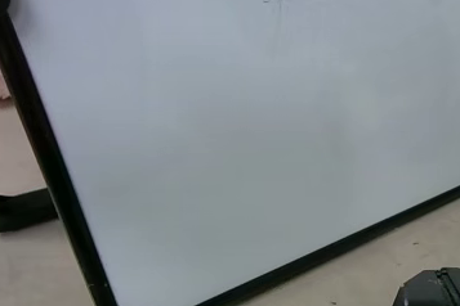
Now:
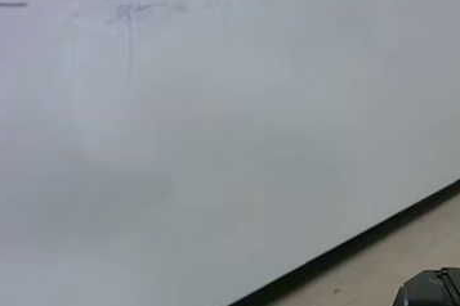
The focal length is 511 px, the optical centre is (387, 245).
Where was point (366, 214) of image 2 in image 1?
[443, 182]
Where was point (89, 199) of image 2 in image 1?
[237, 148]
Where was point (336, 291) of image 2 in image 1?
[417, 247]
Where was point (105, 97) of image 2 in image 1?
[257, 62]
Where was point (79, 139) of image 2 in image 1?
[236, 96]
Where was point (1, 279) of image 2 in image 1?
[170, 208]
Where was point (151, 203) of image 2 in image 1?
[281, 155]
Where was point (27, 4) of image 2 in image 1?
out of view
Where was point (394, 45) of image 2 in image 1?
out of view
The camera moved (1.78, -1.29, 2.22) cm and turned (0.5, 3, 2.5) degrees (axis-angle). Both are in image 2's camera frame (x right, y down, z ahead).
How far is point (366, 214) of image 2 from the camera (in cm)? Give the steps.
Same point in image 1: (443, 182)
Lens distortion: small
Without the rotation = (443, 182) rotated by (-0.5, -3, -2.5) degrees = (413, 185)
Disparity in x = 413 - 366 = 47 px
Pixels from centre = 413 - 387 = 26 px
Depth = (focal length × move right - pixels from centre × move ahead) / disparity = (511 × 1.78 - 26 × 2.22) / 47 = (909.58 - 57.72) / 47 = 851.86 / 47 = 18.1 cm
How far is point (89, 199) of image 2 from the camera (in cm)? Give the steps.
Same point in image 1: (237, 148)
Lens distortion: small
Without the rotation = (237, 148) rotated by (-0.5, -3, -2.5) degrees = (204, 158)
Disparity in x = 204 - 89 = 115 px
Pixels from centre = 204 - 387 = -183 px
Depth = (focal length × move right - pixels from centre × move ahead) / disparity = (511 × 1.78 - (-183) × 2.22) / 115 = (909.58 - (-406.26)) / 115 = 1315.84 / 115 = 11.4 cm
